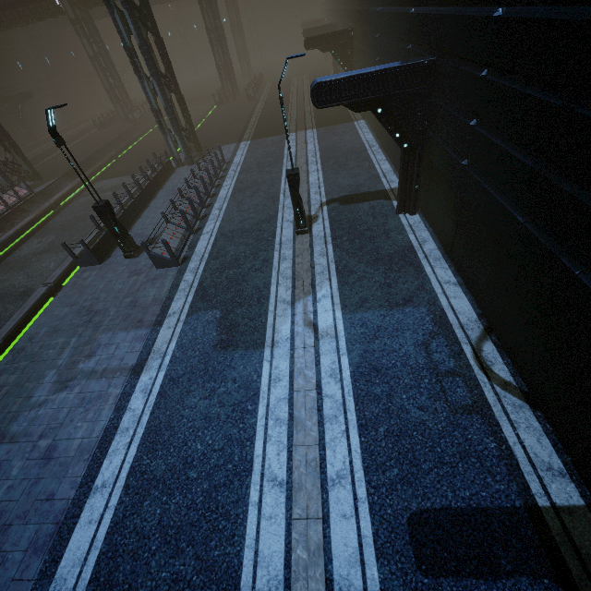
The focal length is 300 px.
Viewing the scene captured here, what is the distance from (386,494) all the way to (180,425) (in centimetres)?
473

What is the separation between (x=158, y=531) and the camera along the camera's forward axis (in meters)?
5.59

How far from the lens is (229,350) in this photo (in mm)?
8406

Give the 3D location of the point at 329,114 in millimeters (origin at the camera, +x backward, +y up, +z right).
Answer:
(-24078, 14710, 2746)

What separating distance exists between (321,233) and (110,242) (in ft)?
32.5

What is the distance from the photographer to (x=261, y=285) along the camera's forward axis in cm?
1019

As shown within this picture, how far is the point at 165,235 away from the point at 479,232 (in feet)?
37.5

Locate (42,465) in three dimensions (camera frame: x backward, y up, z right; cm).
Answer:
(-688, -397, -588)

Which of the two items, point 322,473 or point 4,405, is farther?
point 4,405

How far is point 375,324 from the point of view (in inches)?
323

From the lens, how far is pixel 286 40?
60.2 m

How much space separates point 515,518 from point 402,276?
6212 millimetres

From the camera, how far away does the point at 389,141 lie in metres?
15.6

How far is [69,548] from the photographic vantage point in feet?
18.5

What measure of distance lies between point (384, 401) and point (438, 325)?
2.67 m

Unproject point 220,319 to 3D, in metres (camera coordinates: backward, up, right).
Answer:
(-9.34, -0.77, -2.38)

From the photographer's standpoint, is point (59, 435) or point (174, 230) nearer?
point (59, 435)

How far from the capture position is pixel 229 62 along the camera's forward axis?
1359 inches

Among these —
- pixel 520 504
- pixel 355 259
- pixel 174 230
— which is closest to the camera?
pixel 520 504

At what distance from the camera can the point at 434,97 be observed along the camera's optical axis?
891 cm

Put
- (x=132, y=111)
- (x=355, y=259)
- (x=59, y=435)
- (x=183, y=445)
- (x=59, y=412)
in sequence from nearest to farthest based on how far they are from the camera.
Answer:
(x=183, y=445)
(x=59, y=435)
(x=59, y=412)
(x=355, y=259)
(x=132, y=111)

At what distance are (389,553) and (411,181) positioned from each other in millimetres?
10785

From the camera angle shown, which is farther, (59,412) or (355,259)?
(355,259)
